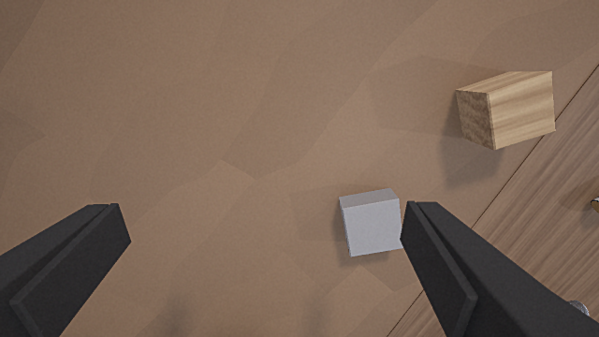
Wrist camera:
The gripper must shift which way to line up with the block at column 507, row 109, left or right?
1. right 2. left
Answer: 1
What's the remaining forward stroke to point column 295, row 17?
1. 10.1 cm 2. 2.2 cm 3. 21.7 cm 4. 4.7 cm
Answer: 1
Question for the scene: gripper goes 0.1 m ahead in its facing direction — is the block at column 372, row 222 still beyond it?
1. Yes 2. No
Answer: 2
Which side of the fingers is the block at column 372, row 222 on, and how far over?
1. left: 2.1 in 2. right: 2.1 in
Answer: 2
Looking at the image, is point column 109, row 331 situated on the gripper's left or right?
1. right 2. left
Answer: 2
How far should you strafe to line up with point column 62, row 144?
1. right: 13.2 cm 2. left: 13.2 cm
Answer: 2
